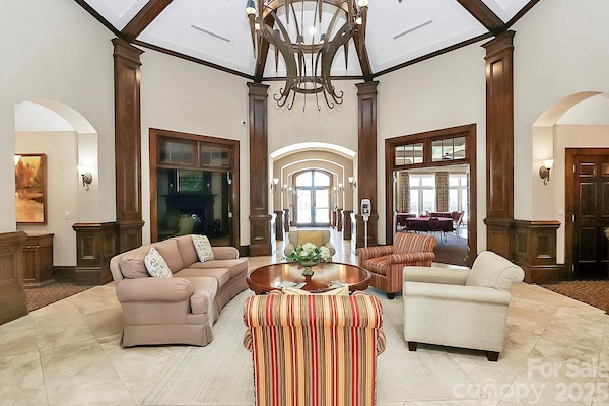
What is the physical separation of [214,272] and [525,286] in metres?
4.66

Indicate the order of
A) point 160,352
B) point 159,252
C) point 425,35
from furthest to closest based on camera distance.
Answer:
point 425,35, point 159,252, point 160,352

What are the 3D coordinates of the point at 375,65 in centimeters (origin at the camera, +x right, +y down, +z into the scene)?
(159, -309, 732)

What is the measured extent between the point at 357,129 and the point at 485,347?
5.71 meters

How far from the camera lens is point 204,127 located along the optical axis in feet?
23.0

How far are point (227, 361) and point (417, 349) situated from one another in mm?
1731

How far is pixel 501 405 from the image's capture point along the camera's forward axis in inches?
87.5

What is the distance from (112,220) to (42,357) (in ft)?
10.0

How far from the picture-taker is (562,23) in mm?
4459

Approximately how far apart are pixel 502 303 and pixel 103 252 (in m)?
5.66

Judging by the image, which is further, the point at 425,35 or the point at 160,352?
the point at 425,35

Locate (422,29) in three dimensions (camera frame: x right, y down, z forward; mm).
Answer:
(2297, -3363, 6308)

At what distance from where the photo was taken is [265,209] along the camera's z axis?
7.80 metres

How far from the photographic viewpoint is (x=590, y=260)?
5.45m

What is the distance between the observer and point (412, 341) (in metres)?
2.98

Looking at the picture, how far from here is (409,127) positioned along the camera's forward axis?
274 inches

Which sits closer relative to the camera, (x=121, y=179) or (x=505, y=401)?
(x=505, y=401)

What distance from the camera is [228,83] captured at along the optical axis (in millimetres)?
7324

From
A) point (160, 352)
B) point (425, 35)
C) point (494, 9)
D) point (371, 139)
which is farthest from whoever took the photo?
point (371, 139)

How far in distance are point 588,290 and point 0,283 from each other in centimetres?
773

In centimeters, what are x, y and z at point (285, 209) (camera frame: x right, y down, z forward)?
(-85, 30, 1481)

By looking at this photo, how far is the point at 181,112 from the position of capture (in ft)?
21.7
